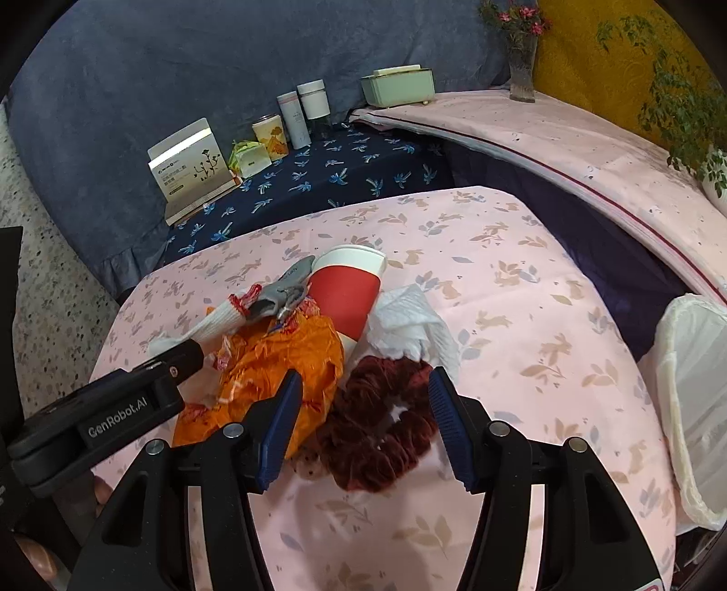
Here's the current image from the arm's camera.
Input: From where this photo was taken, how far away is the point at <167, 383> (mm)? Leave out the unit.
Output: 84
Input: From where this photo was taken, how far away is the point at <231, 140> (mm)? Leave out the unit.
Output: 670
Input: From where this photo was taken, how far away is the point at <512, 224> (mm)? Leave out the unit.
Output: 281
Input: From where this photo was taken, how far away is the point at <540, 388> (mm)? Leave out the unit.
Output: 165
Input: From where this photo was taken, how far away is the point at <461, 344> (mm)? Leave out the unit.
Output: 204
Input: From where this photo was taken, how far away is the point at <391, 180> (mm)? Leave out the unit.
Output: 615
